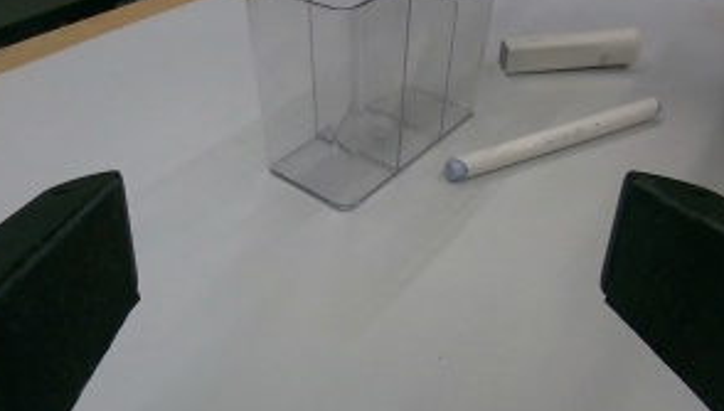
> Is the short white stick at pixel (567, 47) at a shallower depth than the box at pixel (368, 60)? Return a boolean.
false
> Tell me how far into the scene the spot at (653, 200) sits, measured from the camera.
0.077 m
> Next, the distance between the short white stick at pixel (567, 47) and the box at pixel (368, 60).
0.203 m
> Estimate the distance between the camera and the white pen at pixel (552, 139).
0.302 m
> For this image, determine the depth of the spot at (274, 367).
0.200 m
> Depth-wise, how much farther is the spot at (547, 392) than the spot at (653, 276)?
0.117 m
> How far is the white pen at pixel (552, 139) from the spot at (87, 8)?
1.760 m
